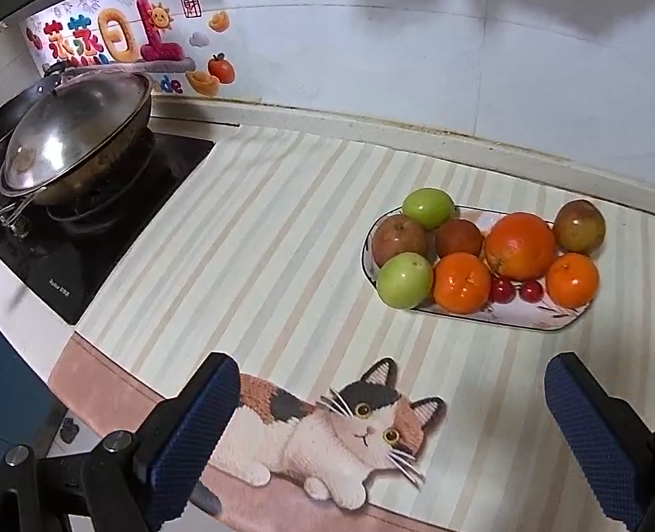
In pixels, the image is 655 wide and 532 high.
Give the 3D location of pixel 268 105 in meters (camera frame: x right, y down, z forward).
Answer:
(-0.110, -0.277, 0.669)

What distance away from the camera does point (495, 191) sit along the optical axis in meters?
0.535

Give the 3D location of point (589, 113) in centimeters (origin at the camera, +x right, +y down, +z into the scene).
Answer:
(33.3, -19.7, 41.8)

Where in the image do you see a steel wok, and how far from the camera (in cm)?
(77, 137), 50.1 cm

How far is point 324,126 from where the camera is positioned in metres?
0.644

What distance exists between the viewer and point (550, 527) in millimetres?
285

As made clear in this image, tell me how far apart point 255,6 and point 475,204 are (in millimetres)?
441

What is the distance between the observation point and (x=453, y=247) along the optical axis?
43.2 cm

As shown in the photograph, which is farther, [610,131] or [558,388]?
[610,131]

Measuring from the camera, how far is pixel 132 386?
449mm

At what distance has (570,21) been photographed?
1.110 ft

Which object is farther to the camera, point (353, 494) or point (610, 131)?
point (610, 131)

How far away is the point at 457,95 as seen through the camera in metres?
0.501

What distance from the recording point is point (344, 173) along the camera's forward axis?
1.971ft

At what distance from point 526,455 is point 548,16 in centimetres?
48.1

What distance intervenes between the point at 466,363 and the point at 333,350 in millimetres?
144

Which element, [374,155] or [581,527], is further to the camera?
[374,155]

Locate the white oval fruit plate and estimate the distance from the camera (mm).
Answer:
(527, 317), 407 mm

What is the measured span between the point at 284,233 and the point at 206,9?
39.8 centimetres
